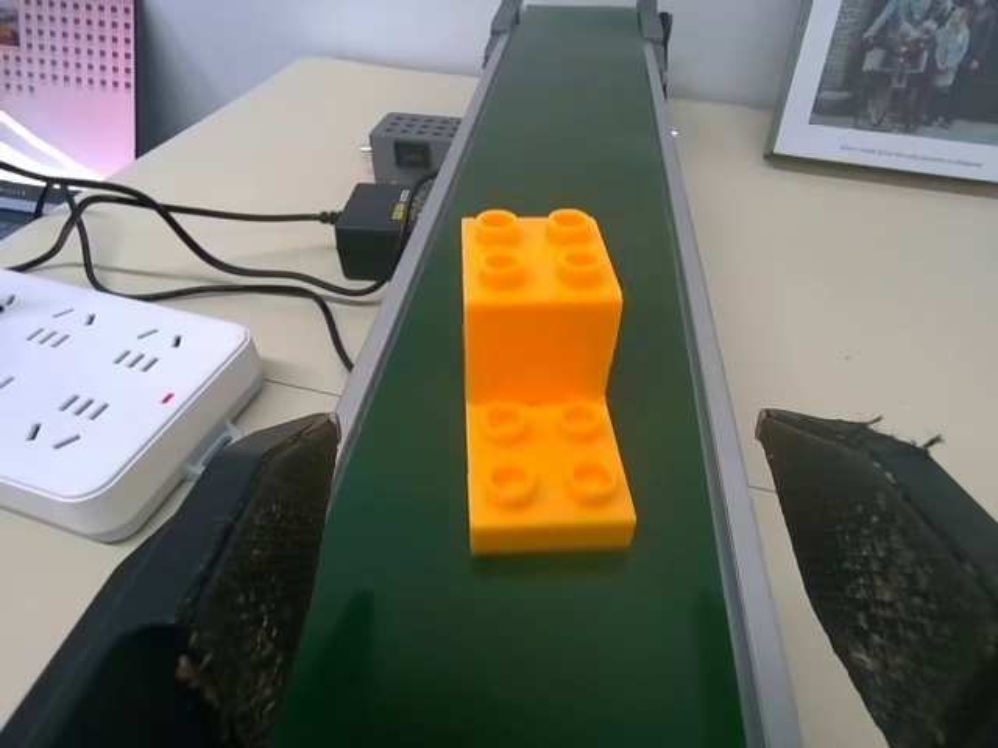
Find the true width of the block.
Options: 3.0 cm | 11.9 cm | 1.5 cm | 6.0 cm
3.0 cm
Between the white power strip and the block, how far is it?
Options: 12.0 cm | 26.5 cm | 17.8 cm
17.8 cm
Quick one: the white power strip or the block, which is farther out from the camera?
Options: the block | the white power strip
the white power strip
What's the physical length of the block?
Options: 25.5 cm | 13.6 cm | 7.3 cm
7.3 cm
